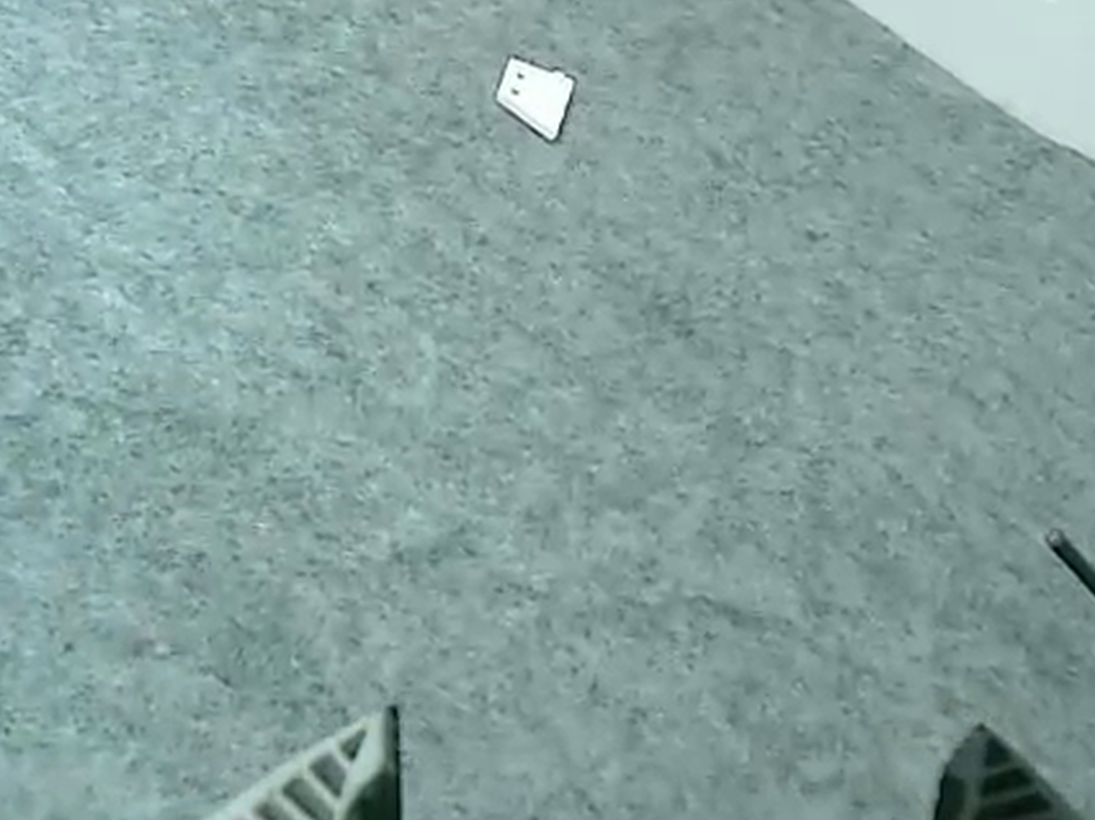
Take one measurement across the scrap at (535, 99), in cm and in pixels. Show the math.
Real size: about 1.7 cm
Edges: (497, 85), (567, 111)
Size in pixels = sqrt((567 - 497)^2 + (111 - 85)^2) = 75 px
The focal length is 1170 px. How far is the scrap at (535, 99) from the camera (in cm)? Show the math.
Depth = focal length * real size / size in pixels = 1170 * 1.7 / 75 = 26.5 cm
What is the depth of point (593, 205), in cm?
26.3
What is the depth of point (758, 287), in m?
0.265
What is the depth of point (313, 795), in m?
0.110
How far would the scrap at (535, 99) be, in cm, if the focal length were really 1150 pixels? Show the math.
Depth = focal length * real size / size in pixels = 1150 * 1.7 / 75 = 26.1 cm
